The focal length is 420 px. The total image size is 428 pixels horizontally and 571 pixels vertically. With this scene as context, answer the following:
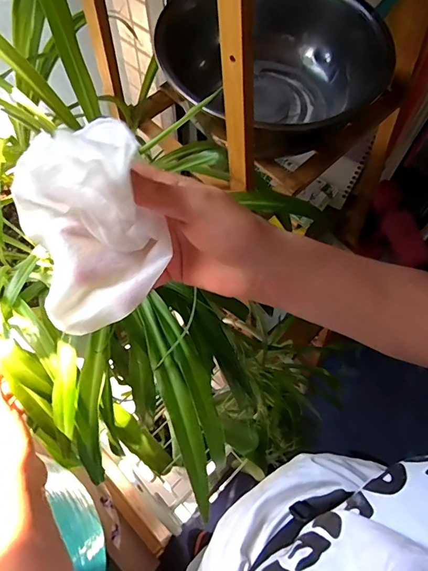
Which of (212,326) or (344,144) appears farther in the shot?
(344,144)

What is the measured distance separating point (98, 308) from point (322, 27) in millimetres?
441

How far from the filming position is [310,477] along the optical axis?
39.5 centimetres

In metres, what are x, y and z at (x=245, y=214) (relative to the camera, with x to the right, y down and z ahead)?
(0.020, -0.044, 0.263)

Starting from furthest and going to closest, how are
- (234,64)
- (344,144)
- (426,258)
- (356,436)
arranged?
(426,258) > (356,436) > (344,144) > (234,64)

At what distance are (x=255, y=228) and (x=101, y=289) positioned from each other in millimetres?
110

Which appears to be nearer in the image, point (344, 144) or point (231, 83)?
point (231, 83)

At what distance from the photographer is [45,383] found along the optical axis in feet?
1.243

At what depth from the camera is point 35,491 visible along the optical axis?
1.008ft

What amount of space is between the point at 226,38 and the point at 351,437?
53.9cm

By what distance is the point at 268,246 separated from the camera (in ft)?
0.890

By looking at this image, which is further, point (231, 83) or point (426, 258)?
point (426, 258)

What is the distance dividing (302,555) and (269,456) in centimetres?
33.2

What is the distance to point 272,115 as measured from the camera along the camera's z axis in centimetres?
50.0

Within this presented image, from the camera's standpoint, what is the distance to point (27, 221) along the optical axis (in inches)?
11.15

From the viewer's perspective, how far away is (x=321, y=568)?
23.9cm

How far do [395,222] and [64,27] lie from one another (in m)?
0.789

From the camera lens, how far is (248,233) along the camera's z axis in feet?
0.862

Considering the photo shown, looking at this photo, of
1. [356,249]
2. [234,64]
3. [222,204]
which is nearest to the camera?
[222,204]

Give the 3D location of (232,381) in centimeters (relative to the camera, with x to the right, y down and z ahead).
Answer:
(1.9, 9.9, 43.3)

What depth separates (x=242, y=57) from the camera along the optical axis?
28.4 centimetres

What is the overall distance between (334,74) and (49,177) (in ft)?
1.344

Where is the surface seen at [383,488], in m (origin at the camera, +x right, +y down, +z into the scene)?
(0.110, 0.132, 0.274)
